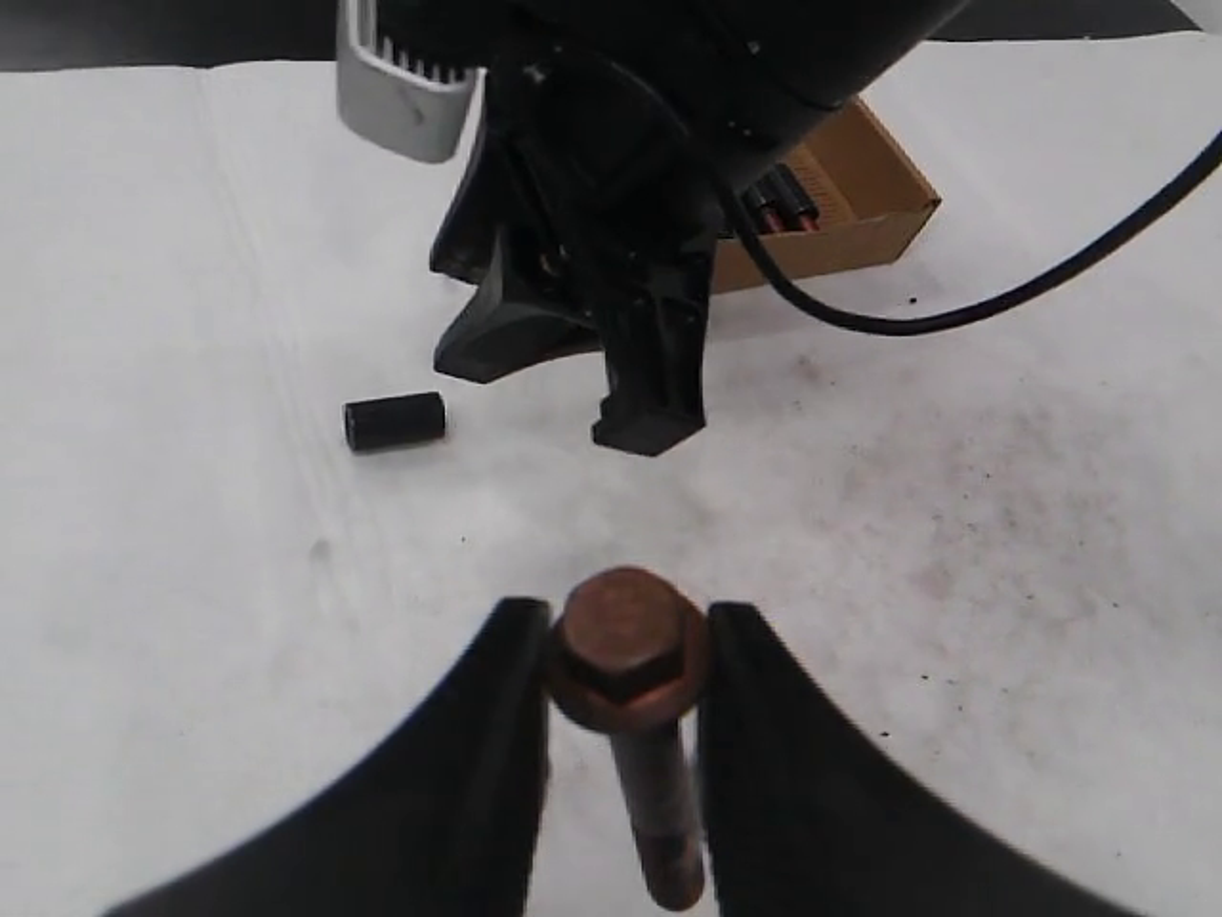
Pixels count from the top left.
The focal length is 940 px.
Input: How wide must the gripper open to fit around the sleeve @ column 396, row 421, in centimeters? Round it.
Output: approx. 2 cm
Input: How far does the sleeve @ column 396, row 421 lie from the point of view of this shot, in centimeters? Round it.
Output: approx. 34 cm
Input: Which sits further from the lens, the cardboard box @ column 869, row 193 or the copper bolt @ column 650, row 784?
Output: the cardboard box
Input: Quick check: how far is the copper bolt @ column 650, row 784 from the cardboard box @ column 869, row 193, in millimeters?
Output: approx. 421 mm
